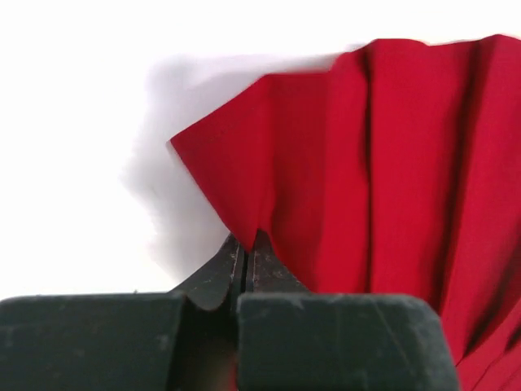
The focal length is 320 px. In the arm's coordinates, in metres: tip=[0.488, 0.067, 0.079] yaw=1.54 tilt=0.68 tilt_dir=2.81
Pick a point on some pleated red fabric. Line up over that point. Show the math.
Pleated red fabric: at (375, 164)
Where the gripper would land: (231, 203)
Error right in the picture ~ 0.081 m
Error up in the picture ~ 0.026 m
Picture right, in the arm's axes = (cos(yaw), sin(yaw)) = (cos(1.54), sin(1.54)) = (0.031, 1.000)
Picture up, in the arm's axes = (-sin(yaw), cos(yaw)) = (-1.000, 0.031)
Move = error right * picture right + error up * picture up = 0.081 * (0.031, 1.000) + 0.026 * (-1.000, 0.031) = (-0.023, 0.082) m
New position = tip + move = (0.488, 0.067) + (-0.023, 0.082) = (0.465, 0.149) m
Length of the move = sqrt((-0.023)**2 + 0.082**2) = 0.085 m
Lined up before moving (within 0.02 m)? 0.085 >= 0.02, so no
